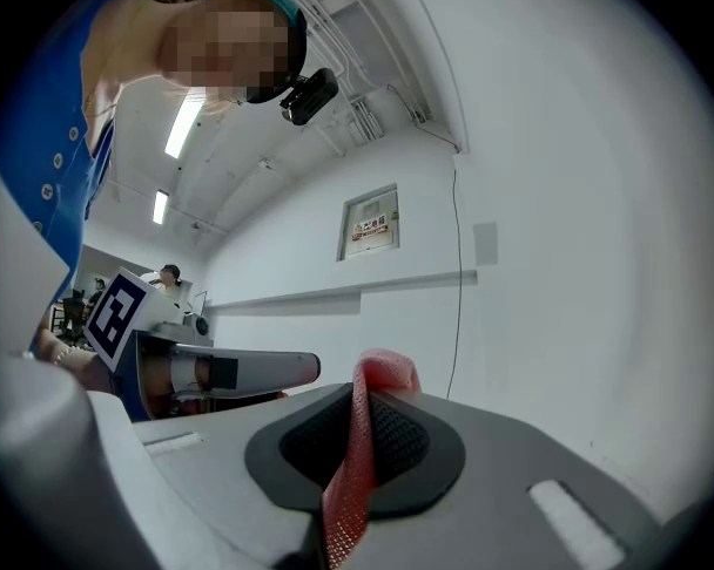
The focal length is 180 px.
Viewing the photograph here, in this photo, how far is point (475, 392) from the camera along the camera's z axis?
2.004 feet

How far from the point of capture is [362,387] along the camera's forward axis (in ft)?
0.312

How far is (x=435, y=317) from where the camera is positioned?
81.4cm

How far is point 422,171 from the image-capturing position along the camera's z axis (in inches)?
41.46

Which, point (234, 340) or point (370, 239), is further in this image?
point (234, 340)

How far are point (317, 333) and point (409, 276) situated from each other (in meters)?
0.816

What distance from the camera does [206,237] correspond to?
3.342 metres

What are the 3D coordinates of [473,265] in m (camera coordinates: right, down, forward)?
(0.543, -0.095, 0.737)

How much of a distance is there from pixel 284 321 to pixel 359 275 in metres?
0.932

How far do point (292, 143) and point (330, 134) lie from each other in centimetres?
45.4

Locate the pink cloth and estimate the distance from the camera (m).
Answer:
(381, 366), 0.103 m

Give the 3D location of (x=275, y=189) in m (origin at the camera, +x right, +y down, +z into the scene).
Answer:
(-1.156, -1.368, 2.245)

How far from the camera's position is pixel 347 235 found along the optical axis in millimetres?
1300

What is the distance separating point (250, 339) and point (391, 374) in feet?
7.230

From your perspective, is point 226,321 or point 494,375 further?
point 226,321

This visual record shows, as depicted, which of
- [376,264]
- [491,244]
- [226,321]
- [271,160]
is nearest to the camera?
[491,244]

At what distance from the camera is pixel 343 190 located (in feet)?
4.752

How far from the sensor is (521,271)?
44.3 centimetres
